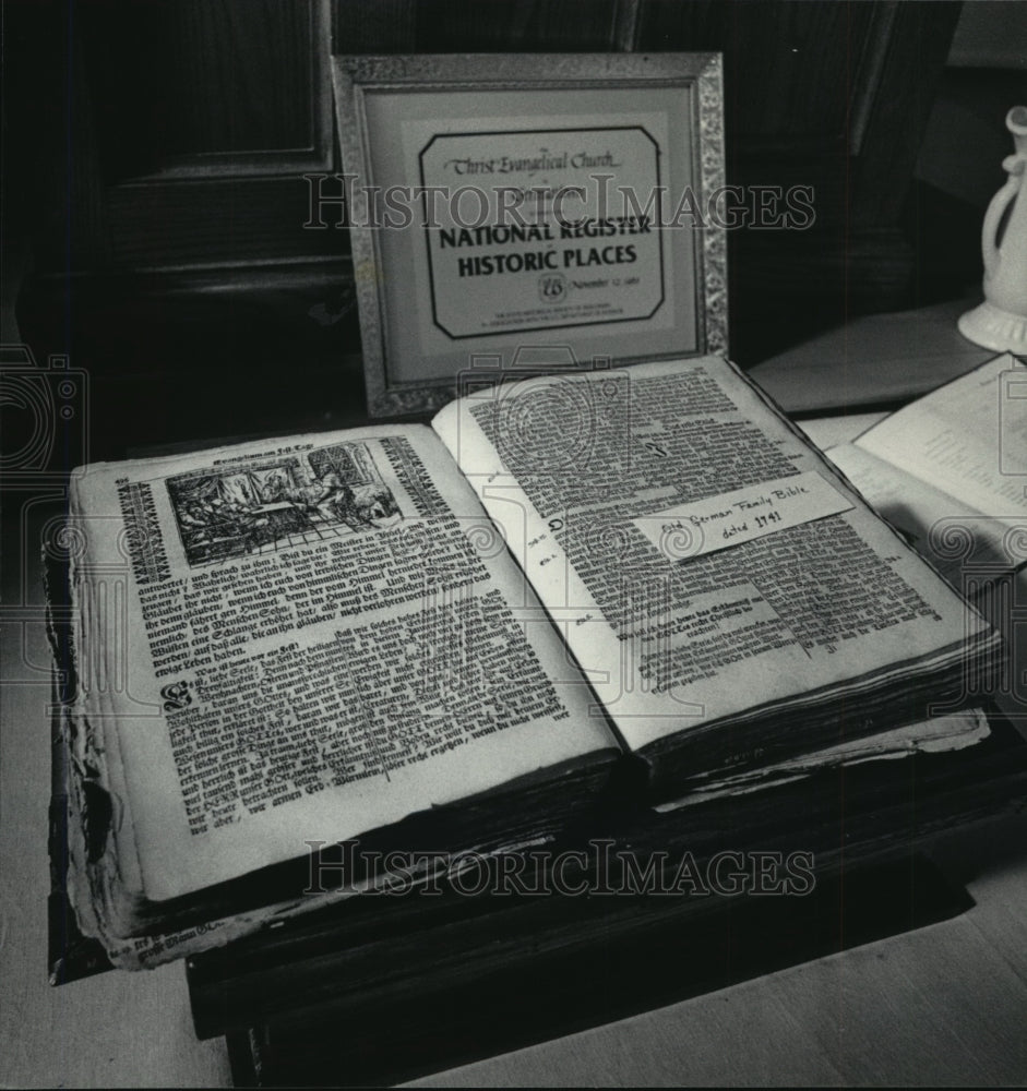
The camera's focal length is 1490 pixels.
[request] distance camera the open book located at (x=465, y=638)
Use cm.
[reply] The depth is 82.6 cm.
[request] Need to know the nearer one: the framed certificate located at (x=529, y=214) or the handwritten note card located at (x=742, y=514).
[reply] The handwritten note card is nearer.
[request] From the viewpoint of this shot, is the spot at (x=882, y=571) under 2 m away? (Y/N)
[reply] Y.
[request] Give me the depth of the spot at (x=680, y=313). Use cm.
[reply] It's roughly 120.3 cm from the lens.
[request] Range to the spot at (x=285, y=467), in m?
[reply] Around 0.934 m.
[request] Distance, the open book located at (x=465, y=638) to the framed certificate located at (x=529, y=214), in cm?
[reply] Roughly 44.2 cm in a straight line.
